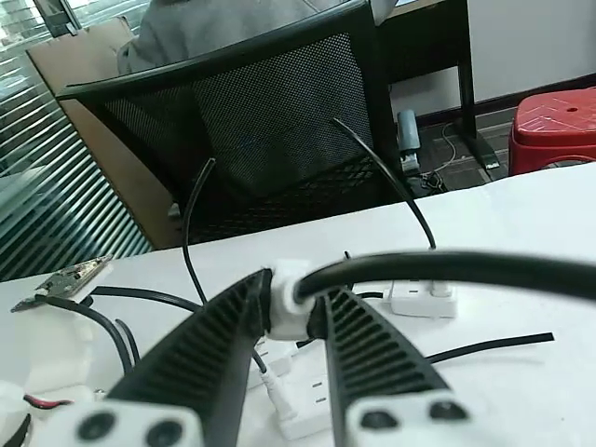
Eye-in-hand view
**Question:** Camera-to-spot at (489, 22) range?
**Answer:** About 159.1 centimeters.

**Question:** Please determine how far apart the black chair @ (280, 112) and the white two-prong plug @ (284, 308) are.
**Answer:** Straight line: 53.9 centimeters.

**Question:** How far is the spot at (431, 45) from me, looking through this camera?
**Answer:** Its depth is about 152.0 centimeters.

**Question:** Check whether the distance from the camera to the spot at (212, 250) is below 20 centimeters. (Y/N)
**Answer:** N

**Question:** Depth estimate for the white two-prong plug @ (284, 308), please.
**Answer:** Its depth is about 12.2 centimeters.

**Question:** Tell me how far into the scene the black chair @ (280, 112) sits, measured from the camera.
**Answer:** About 62.5 centimeters.

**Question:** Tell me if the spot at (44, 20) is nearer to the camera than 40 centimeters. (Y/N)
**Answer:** N

